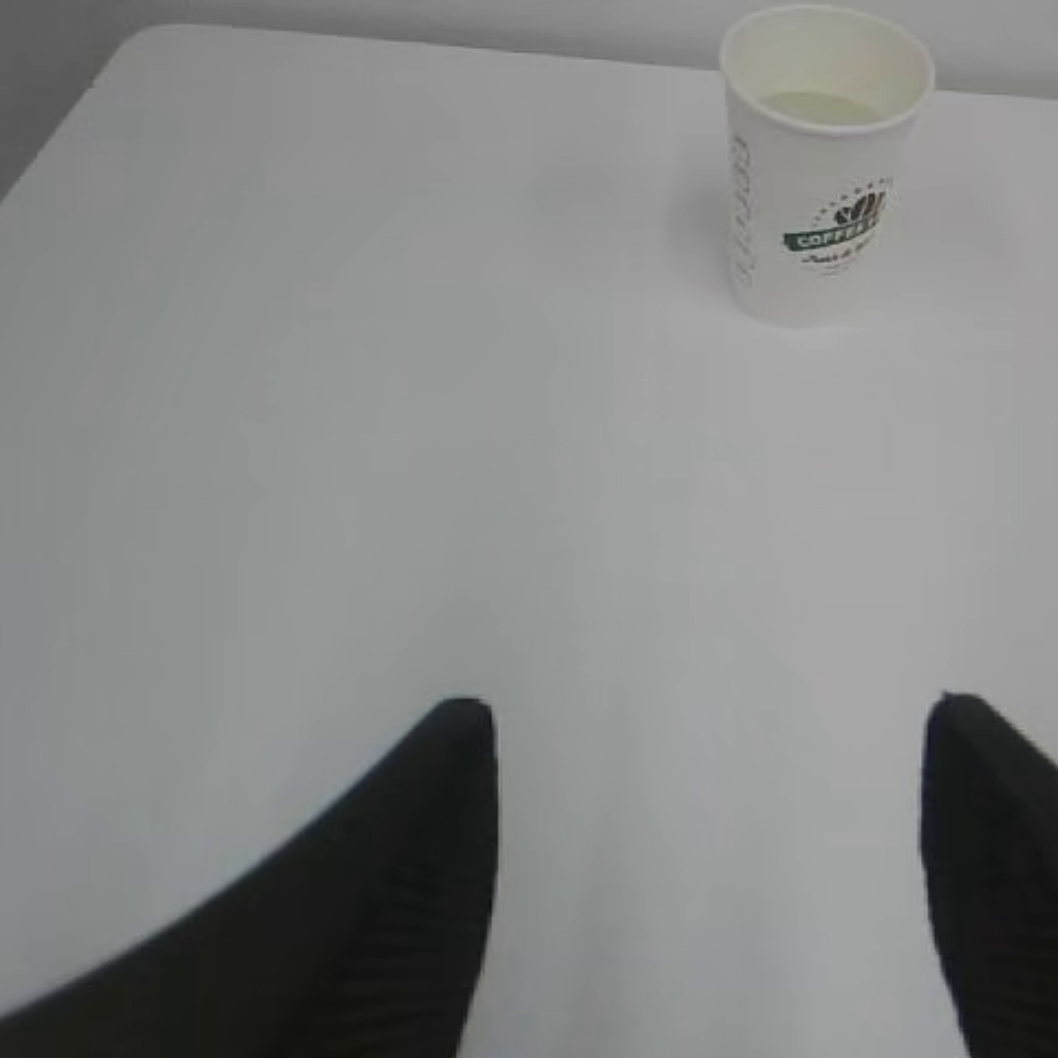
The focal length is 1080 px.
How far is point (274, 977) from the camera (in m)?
0.069
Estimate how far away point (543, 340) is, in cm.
49.0
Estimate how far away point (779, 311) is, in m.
0.499
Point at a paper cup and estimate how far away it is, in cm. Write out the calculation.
Position in the image: (823, 166)
Edge pixels: (728, 165), (904, 165)
Size in pixels = 904 - 728 = 176 px
True size ≈ 7.2 cm
Distance from the camera = focal length * true size / size in pixels = 1080 * 7.2 / 176 = 44.2 cm
